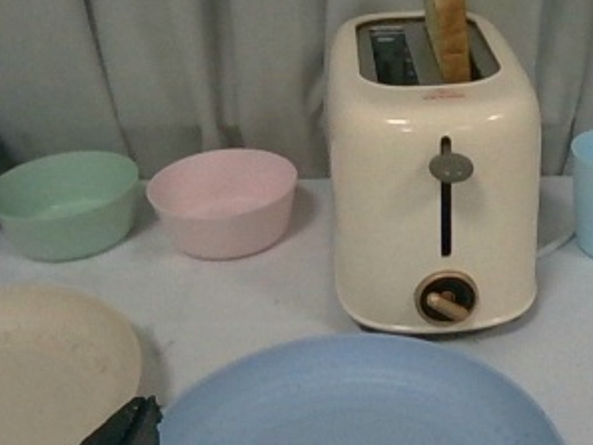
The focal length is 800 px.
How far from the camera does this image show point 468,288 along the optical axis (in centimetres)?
48.0

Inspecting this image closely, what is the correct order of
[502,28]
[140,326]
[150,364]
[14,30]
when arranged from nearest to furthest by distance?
[150,364] < [140,326] < [502,28] < [14,30]

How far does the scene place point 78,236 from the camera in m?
0.627

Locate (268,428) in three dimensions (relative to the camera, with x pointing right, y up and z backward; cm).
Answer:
(-1.5, -11.6, -45.1)

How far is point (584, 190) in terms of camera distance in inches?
22.22

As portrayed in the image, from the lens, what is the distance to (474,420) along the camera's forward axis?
17.14 inches

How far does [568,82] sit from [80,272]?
415 mm

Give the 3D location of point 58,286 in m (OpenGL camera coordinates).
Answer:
(-0.174, -0.048, -0.612)

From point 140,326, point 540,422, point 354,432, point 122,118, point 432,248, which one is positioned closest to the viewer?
point 540,422

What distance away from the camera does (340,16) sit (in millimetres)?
614

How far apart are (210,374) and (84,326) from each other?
0.116 m

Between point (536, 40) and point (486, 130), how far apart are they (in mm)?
196

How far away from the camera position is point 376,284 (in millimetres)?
495

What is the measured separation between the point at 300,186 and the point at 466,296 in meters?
0.264

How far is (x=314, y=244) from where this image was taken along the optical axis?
2.071ft

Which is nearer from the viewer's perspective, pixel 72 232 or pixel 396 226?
pixel 396 226

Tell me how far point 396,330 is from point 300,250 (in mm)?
145

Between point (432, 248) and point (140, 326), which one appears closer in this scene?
point (432, 248)

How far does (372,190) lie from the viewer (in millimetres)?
465

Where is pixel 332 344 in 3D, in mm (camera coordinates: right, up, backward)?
(22, -73, -480)

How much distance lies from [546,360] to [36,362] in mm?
324

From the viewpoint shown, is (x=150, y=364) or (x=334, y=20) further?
(x=334, y=20)

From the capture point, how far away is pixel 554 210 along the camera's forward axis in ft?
2.106
